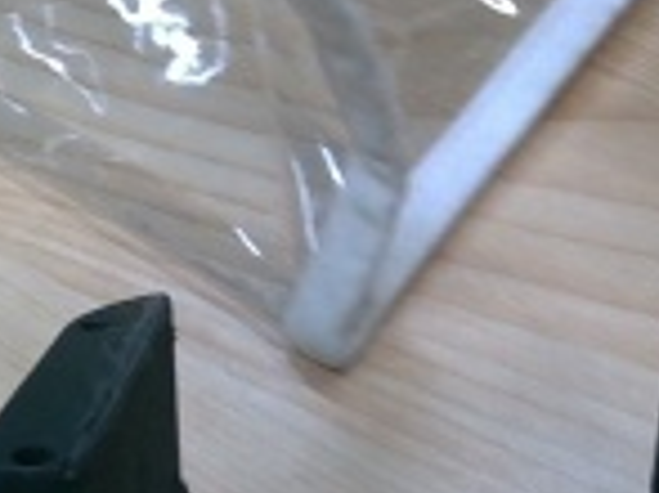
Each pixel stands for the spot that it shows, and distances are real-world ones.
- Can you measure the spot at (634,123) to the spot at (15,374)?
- 11 centimeters.
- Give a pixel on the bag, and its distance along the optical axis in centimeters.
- (342,311), 15 centimeters
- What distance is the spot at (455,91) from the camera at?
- 18 centimeters.
